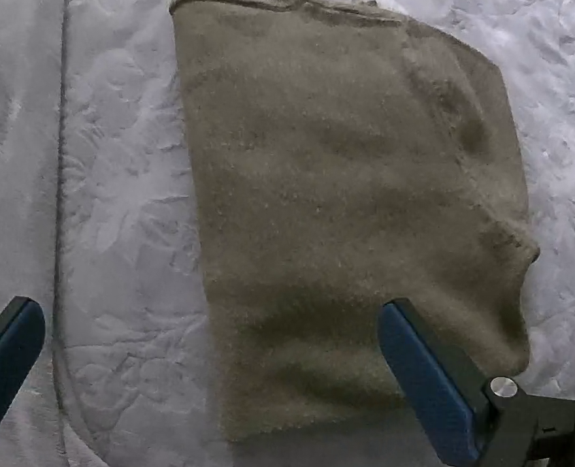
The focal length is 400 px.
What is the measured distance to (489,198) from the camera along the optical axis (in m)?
0.245

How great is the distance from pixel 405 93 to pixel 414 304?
0.130 metres

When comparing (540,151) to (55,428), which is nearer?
(55,428)

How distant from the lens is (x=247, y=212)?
0.209 metres

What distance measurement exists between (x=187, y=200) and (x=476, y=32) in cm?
29.5

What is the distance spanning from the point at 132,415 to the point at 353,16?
0.303 meters

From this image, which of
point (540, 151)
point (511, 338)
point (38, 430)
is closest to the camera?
point (38, 430)

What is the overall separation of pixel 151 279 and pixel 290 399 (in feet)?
0.355

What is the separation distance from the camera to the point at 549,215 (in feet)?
0.955

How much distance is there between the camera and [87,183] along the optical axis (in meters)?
0.236

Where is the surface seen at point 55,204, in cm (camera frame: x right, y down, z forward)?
(-14.5, -1.6, 22.6)

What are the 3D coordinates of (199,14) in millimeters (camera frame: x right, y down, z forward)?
(-51, -138, 224)

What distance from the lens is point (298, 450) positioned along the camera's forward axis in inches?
9.15

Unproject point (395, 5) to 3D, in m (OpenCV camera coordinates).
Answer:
(0.100, -0.185, 0.294)

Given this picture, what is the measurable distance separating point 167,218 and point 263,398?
0.121 m

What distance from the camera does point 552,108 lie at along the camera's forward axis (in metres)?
0.315

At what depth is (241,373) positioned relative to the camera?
0.662 ft

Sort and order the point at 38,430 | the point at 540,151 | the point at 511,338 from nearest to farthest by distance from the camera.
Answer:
the point at 38,430 < the point at 511,338 < the point at 540,151

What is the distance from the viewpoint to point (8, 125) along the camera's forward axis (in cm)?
21.3

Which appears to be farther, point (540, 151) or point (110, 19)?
point (540, 151)

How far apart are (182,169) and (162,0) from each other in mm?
137

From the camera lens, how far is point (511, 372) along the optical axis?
23.4 cm
